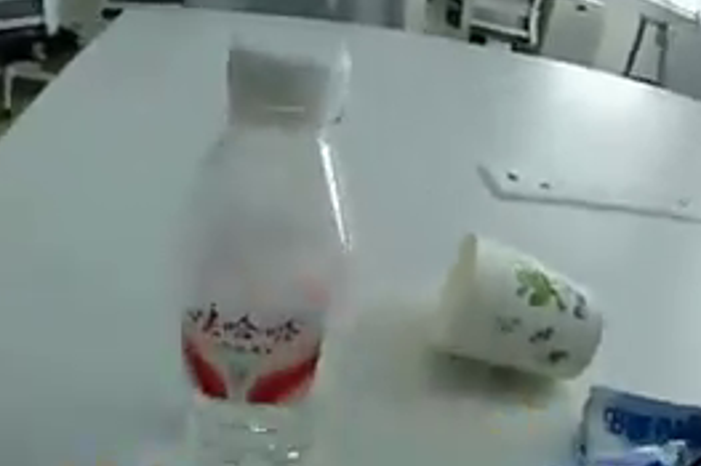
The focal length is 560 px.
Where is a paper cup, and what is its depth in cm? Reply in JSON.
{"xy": [521, 310], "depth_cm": 26.5}
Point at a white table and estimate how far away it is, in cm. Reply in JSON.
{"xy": [78, 238], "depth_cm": 33.1}
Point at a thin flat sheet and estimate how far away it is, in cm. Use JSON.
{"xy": [590, 193], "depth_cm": 51.5}
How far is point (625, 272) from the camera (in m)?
0.406
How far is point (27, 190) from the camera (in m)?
0.365
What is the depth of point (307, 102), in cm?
13.3
